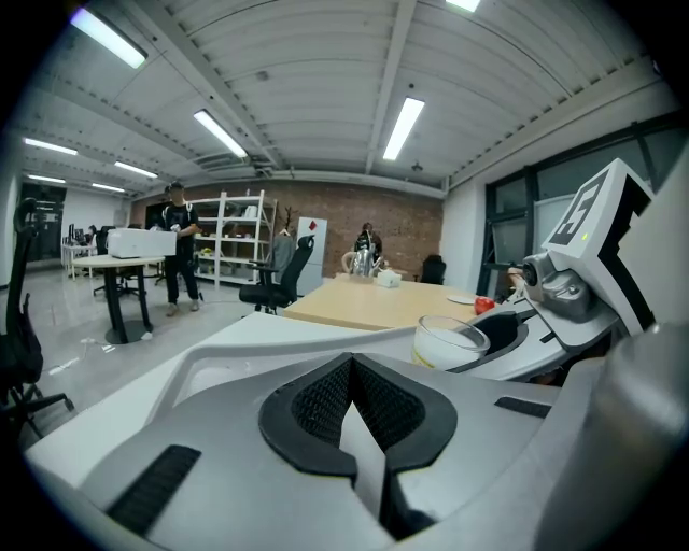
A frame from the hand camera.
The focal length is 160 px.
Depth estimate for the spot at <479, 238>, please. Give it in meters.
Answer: Approximately 2.395 meters.
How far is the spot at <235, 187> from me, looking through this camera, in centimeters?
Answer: That's 324.2 centimeters.
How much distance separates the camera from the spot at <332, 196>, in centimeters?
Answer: The spot at <332, 196> sits about 334.3 centimeters away.
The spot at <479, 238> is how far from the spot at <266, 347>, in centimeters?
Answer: Just about 332.5 centimeters.
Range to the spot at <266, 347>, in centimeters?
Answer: Roughly 18.5 centimeters.
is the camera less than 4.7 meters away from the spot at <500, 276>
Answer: yes
